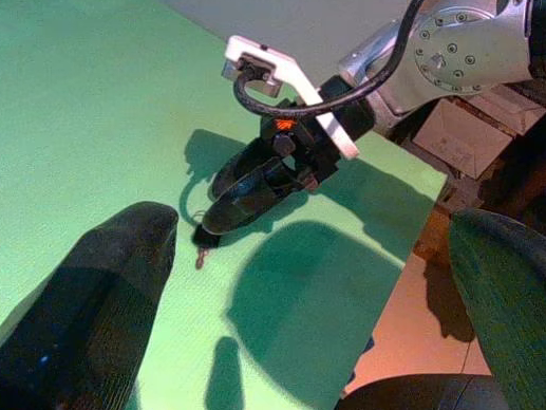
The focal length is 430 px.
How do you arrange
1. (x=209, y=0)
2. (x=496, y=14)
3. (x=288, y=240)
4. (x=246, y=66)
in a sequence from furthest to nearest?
(x=209, y=0), (x=288, y=240), (x=246, y=66), (x=496, y=14)

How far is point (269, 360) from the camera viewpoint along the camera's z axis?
10.95 inches

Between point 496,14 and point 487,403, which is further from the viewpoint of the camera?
point 487,403

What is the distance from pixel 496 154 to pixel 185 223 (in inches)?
31.66

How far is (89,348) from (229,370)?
0.723 ft

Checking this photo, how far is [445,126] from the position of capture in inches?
36.22

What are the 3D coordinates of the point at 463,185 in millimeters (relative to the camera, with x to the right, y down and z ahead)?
(426, -44, 956)

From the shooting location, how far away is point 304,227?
0.356m

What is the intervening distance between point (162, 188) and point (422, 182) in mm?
259

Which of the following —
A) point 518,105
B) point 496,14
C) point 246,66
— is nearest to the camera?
point 496,14

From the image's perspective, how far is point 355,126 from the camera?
289 millimetres

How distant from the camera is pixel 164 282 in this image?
9.8 centimetres

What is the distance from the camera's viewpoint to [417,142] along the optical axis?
38.20 inches

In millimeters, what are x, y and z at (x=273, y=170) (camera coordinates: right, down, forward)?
(0, -23, 284)

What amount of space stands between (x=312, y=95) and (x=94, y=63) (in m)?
0.247

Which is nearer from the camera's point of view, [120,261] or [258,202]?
[120,261]

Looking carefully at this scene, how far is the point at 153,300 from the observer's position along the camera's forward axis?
0.088 metres

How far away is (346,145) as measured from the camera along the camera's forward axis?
0.924 feet

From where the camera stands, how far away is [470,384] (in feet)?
1.213

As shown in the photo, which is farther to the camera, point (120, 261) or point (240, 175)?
point (240, 175)

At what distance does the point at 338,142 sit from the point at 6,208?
8.88 inches

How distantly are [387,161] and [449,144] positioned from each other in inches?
22.54

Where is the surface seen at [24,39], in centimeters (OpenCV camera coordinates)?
(-24.0, -16.0, 40.7)
